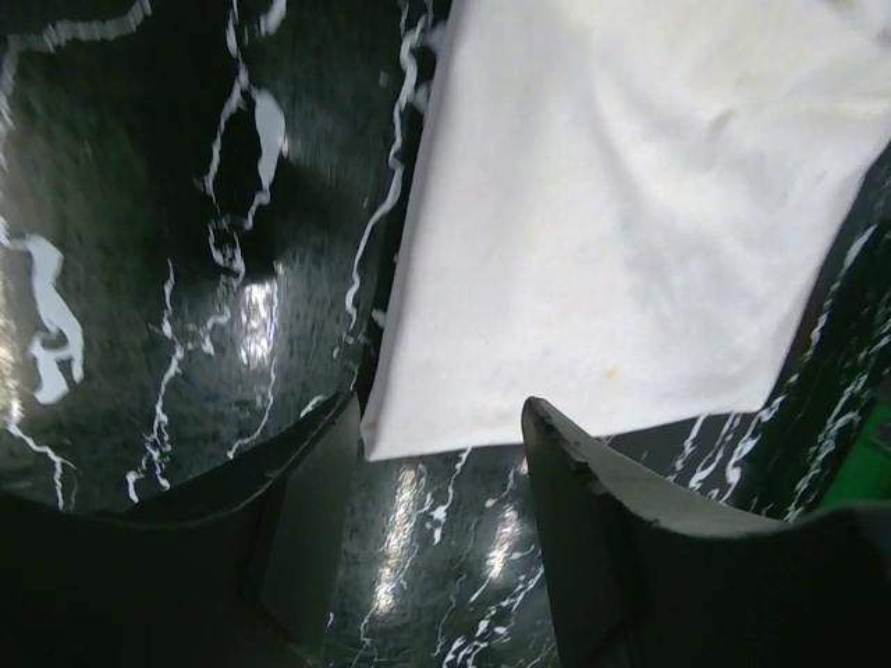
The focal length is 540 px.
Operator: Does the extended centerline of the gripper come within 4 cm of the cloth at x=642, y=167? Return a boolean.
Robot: False
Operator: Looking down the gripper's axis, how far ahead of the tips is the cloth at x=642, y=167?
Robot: 11.4 cm in the pointing direction.
